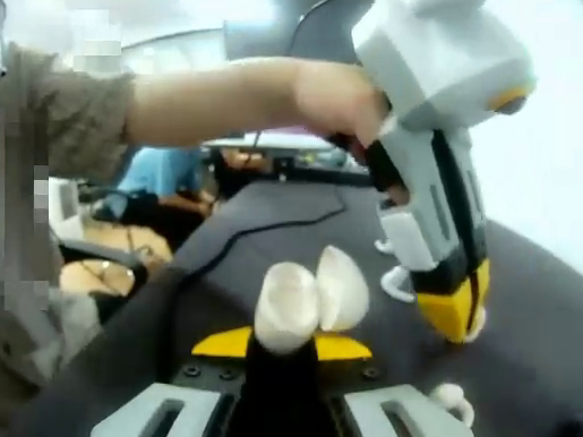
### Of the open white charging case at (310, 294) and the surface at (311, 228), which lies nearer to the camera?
The open white charging case at (310, 294) is closer.

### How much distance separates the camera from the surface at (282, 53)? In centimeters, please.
Its depth is about 68.5 cm.

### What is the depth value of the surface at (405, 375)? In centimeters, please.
Its depth is about 9.3 cm.

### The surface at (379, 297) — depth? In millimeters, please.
Approximately 166 mm.

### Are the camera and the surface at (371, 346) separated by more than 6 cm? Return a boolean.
true

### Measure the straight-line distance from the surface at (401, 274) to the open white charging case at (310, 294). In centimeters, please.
They're about 10.8 cm apart.

